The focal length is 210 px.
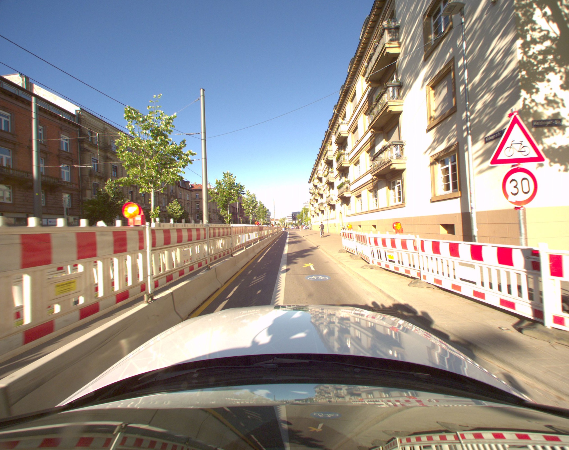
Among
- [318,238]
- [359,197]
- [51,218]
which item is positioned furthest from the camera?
[51,218]

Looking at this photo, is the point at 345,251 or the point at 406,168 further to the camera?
the point at 406,168

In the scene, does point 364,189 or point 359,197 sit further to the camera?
point 359,197

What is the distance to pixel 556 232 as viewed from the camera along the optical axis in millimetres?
5782

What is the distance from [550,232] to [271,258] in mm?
8872

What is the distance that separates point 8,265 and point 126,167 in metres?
7.99

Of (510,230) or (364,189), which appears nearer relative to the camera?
(510,230)

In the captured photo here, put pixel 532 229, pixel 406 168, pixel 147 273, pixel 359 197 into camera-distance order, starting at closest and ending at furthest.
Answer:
pixel 147 273, pixel 532 229, pixel 406 168, pixel 359 197

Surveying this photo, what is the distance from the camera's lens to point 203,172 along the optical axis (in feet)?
40.9

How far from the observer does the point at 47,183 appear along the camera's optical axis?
970 inches

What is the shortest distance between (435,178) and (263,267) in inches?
328

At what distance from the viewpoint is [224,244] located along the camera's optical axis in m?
6.59

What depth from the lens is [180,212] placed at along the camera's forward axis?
90.4ft

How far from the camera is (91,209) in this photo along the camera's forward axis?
1037 inches

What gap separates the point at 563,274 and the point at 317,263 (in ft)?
20.3

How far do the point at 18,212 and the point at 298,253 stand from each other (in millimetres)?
31703

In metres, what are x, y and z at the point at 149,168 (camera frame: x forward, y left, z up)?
(7.37, 4.80, 1.88)

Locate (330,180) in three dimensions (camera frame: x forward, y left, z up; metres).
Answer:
(30.30, -5.91, 6.05)

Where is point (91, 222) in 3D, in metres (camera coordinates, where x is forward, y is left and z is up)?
(27.44, 25.39, 0.21)

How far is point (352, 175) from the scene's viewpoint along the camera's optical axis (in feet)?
71.8

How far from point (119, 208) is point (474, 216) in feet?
76.1

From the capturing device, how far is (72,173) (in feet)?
94.3

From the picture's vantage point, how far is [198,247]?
472cm
